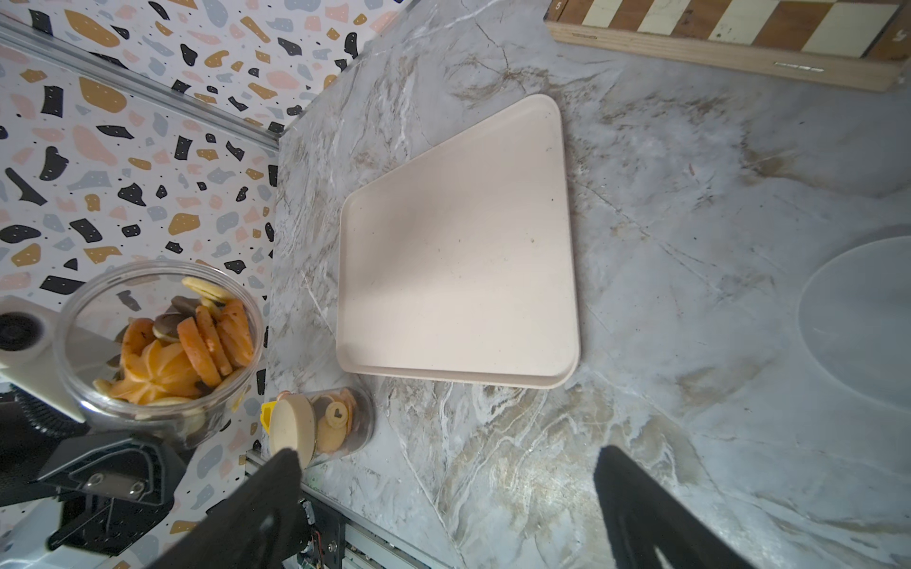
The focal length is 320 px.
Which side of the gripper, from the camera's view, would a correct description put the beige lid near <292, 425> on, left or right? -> left
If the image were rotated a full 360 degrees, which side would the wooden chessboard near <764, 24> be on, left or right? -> right
